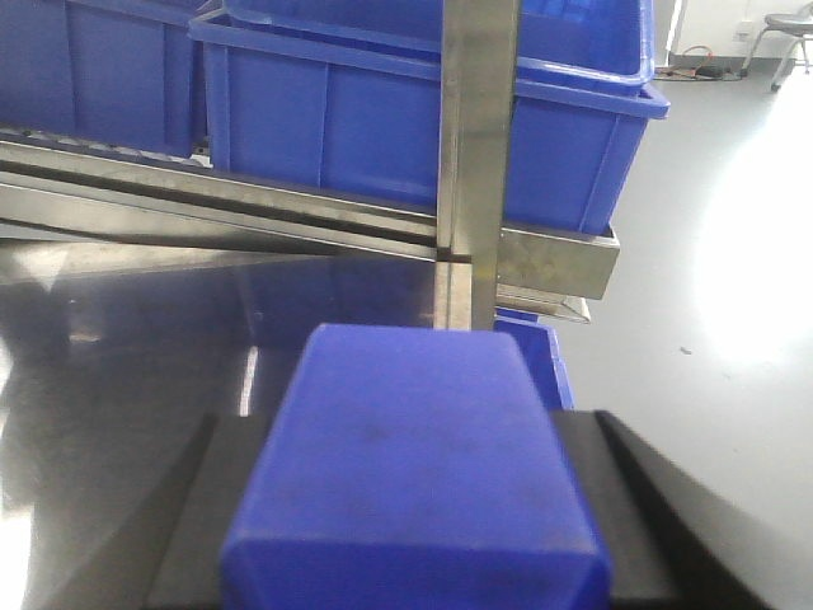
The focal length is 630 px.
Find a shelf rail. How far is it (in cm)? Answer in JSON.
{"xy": [255, 205], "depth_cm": 67.2}
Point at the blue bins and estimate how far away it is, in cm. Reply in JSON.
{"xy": [344, 115], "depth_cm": 64.0}
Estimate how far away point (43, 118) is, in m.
0.717
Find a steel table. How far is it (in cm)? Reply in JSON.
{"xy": [116, 383], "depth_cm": 45.6}
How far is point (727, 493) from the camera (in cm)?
129.3
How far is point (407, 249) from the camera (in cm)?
64.4
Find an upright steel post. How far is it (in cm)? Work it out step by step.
Position in the image: (477, 127)
Opposite edges: (440, 162), (506, 165)
Span in the image = sqrt((506 - 440)**2 + (165 - 162)**2) = 66 px
True span ~ 6.0 cm
Distance = focal length * true span / span in the image = 630 * 6.0 / 66 = 57.3 cm
